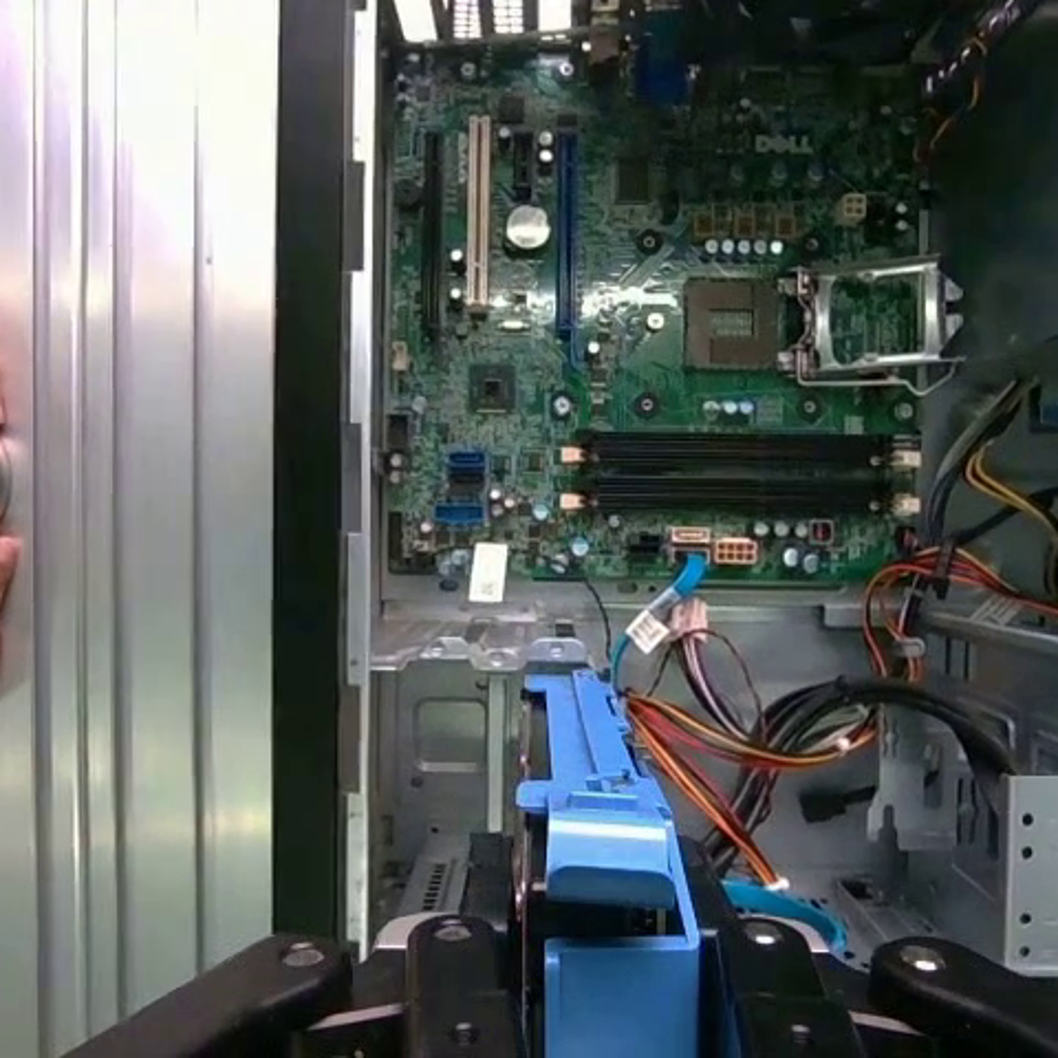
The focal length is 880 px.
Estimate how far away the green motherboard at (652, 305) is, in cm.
40.6
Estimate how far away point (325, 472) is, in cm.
24.9
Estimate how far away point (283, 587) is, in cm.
24.9
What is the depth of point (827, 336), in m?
0.395
